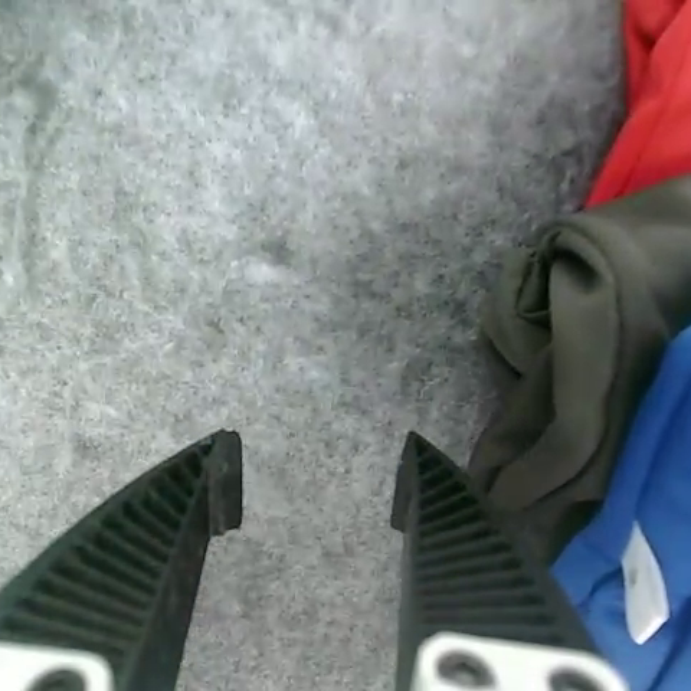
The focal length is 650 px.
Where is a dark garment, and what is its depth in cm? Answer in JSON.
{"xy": [586, 308], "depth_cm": 10.9}
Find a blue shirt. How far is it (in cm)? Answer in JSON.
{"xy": [673, 482], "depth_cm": 10.8}
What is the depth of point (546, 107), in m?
0.159
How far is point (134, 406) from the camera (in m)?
0.171
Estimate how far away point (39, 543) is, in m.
0.178
